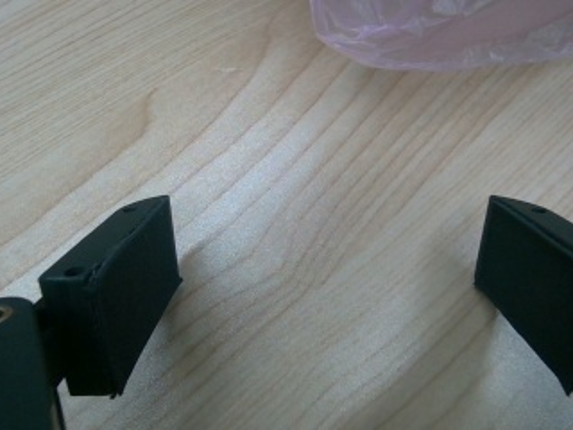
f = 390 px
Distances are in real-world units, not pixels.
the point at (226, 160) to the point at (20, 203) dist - 6 cm.
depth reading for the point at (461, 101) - 13 cm.
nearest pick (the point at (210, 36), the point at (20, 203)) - The point at (20, 203).
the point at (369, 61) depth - 13 cm.
